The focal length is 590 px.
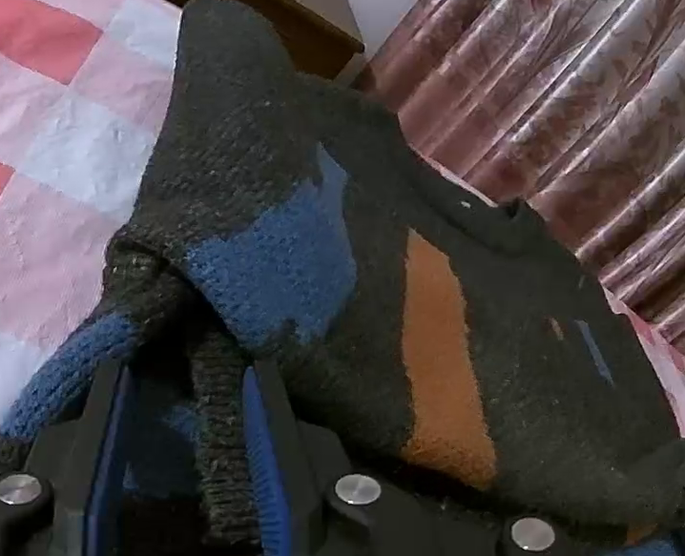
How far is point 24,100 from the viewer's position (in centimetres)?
17.1

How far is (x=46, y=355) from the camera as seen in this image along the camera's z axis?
126 mm

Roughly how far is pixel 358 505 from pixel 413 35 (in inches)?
59.28

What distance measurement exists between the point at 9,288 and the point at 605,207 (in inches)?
35.86

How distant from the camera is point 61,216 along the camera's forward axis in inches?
6.02

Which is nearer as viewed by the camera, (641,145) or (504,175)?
(641,145)

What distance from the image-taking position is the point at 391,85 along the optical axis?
145.3cm

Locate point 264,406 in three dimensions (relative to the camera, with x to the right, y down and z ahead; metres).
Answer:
(-0.014, 0.024, 0.106)

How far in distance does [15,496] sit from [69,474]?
0.010 metres

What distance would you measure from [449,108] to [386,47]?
35.7 cm

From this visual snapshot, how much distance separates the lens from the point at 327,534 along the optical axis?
0.080m

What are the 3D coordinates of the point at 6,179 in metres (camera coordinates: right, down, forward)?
(-0.095, -0.028, 0.146)

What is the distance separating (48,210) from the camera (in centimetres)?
15.1

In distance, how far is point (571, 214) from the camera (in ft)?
2.990

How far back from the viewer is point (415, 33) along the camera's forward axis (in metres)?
1.423

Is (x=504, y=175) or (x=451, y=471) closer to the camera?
(x=451, y=471)

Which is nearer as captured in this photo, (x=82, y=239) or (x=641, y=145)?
(x=82, y=239)
